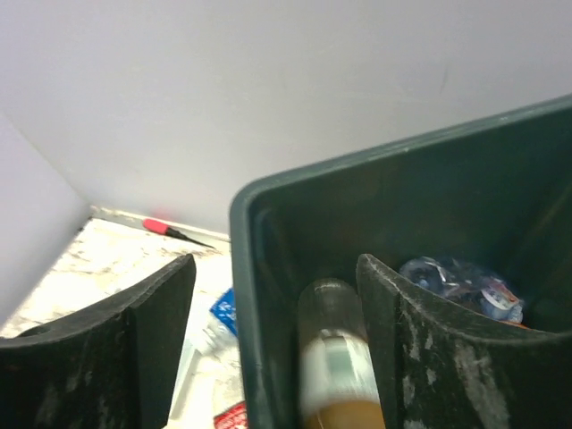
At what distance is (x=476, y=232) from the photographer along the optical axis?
0.297 meters

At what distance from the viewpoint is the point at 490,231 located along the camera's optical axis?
11.77 inches

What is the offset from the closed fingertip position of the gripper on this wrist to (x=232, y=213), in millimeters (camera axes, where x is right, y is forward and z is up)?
(-27, 55, 22)

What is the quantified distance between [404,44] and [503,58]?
0.072 meters

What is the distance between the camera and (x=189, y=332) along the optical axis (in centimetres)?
52.1

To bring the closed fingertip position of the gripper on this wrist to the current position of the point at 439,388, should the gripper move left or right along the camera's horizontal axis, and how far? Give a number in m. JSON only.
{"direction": "right", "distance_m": 0.036}

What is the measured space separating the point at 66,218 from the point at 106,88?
391mm

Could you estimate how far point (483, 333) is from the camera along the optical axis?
6.6 centimetres

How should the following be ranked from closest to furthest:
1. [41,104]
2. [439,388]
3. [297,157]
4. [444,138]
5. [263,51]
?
[439,388] → [444,138] → [263,51] → [297,157] → [41,104]

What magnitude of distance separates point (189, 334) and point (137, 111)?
320mm

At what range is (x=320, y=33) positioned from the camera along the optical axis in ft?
0.948

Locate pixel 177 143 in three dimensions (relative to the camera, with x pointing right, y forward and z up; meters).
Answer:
(-0.153, 0.480, 0.101)

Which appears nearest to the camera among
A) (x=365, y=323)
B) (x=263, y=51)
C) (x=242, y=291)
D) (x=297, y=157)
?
(x=365, y=323)

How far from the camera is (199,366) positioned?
19.58 inches

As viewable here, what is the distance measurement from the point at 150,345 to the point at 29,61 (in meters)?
0.516

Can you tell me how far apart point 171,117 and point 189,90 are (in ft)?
0.207

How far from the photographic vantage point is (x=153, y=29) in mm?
345

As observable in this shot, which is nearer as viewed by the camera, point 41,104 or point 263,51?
point 263,51

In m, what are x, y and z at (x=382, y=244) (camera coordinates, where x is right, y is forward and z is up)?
(0.074, 0.278, -0.022)

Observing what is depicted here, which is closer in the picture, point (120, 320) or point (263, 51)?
point (120, 320)

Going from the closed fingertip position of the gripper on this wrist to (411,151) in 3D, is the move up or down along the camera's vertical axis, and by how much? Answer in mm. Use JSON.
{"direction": "up", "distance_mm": 59}

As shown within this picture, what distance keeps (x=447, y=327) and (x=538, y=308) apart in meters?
0.334

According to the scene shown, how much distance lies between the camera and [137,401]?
0.300 feet

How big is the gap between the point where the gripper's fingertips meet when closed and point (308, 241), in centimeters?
10.4

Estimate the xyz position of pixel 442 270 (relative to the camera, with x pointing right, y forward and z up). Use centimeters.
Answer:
(12.5, 28.4, -4.3)

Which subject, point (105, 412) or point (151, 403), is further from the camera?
point (151, 403)

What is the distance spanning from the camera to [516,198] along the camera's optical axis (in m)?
0.273
